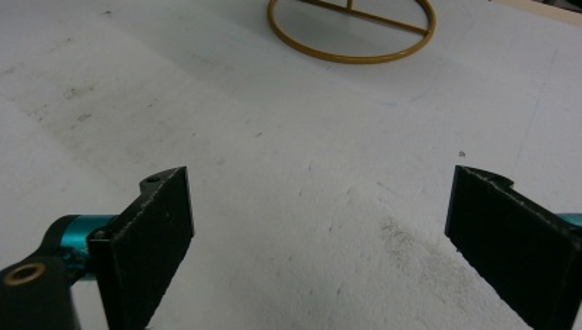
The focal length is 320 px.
closest between the spot at (45,37) and the spot at (218,289): spot at (218,289)
the spot at (563,320) depth estimate (mm): 66
range the spot at (333,44) to the spot at (45,37) (mm): 258
